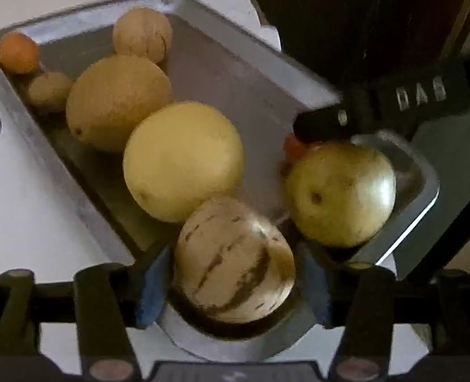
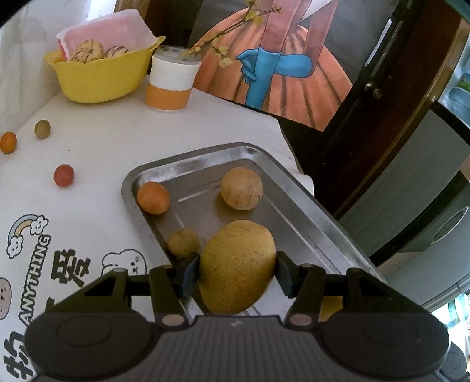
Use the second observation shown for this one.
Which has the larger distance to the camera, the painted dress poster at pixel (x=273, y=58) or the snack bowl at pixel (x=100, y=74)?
the painted dress poster
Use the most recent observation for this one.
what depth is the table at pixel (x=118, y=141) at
about 25 cm
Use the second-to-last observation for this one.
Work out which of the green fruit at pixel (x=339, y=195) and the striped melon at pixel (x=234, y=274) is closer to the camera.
the striped melon
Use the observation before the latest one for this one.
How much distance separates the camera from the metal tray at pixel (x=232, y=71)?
about 31 cm
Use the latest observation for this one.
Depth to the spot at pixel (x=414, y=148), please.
about 52 cm
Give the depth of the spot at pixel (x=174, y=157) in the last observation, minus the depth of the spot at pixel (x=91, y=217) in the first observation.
6 cm
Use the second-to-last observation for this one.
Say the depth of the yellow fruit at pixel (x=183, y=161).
about 18 cm
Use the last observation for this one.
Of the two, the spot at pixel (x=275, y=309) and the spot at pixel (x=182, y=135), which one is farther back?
the spot at pixel (x=182, y=135)
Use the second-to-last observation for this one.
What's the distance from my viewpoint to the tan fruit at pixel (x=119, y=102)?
about 20 cm
